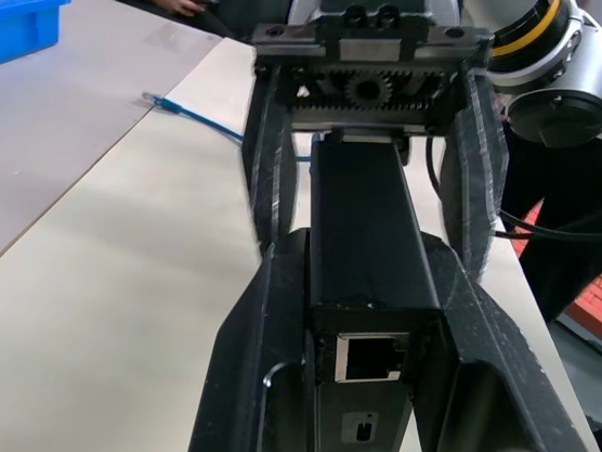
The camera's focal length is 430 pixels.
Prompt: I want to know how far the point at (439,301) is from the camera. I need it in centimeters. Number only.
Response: 6.4

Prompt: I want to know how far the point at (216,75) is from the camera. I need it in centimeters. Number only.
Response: 53.6

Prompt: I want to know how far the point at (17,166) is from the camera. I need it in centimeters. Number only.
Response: 31.9

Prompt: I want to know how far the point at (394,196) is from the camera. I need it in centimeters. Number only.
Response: 8.5

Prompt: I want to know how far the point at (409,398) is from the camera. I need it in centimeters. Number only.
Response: 7.4

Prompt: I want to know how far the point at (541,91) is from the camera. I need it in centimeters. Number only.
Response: 25.8

